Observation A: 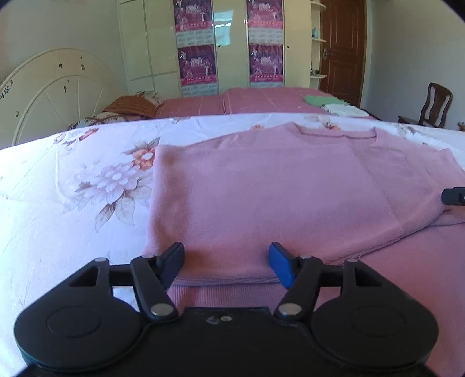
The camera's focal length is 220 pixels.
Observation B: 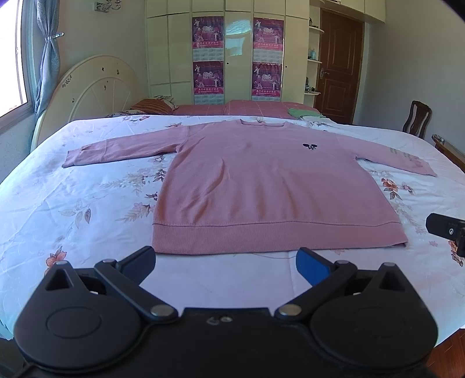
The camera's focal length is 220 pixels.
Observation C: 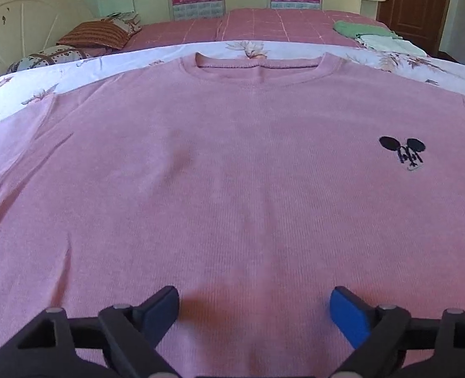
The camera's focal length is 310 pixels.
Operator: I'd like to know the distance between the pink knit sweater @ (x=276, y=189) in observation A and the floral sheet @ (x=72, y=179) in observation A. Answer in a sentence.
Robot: Measured in 3D, the distance from the pink knit sweater @ (x=276, y=189) in observation A to the floral sheet @ (x=72, y=179) in observation A is 25.7 centimeters.
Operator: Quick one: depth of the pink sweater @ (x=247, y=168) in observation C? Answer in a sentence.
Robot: The pink sweater @ (x=247, y=168) in observation C appears at a camera distance of 22.1 centimeters.
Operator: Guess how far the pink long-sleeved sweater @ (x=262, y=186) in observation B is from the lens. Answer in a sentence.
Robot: The pink long-sleeved sweater @ (x=262, y=186) in observation B is at a depth of 40.9 centimeters.
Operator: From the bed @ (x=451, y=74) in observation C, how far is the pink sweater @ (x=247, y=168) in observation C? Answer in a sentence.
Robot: The straight-line distance between the bed @ (x=451, y=74) in observation C and the pink sweater @ (x=247, y=168) in observation C is 39.3 centimeters.
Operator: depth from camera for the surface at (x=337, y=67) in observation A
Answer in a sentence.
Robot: The range from the camera to the surface at (x=337, y=67) in observation A is 234.2 centimeters.
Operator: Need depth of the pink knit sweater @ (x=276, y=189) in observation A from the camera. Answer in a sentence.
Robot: Seen from the camera, the pink knit sweater @ (x=276, y=189) in observation A lies at a depth of 19.5 centimeters.
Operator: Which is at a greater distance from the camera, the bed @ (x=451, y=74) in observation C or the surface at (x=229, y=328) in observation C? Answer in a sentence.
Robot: Looking at the bed @ (x=451, y=74) in observation C and the surface at (x=229, y=328) in observation C, the one further back is the bed @ (x=451, y=74) in observation C.
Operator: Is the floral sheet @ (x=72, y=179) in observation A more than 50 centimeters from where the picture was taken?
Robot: No
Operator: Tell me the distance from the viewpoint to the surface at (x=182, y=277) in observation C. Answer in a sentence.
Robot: In camera coordinates, the surface at (x=182, y=277) in observation C has a depth of 16.1 centimeters.
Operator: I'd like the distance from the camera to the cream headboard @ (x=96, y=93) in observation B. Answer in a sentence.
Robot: The camera is separated from the cream headboard @ (x=96, y=93) in observation B by 123.1 centimeters.
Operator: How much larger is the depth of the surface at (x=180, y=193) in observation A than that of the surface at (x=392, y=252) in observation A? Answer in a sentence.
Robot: Along the viewing axis, the surface at (x=180, y=193) in observation A lies beyond the surface at (x=392, y=252) in observation A by 6.4 centimeters.
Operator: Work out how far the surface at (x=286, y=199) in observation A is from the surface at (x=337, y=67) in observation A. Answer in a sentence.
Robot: As the crow flies, the surface at (x=286, y=199) in observation A to the surface at (x=337, y=67) in observation A is 316.5 centimeters.
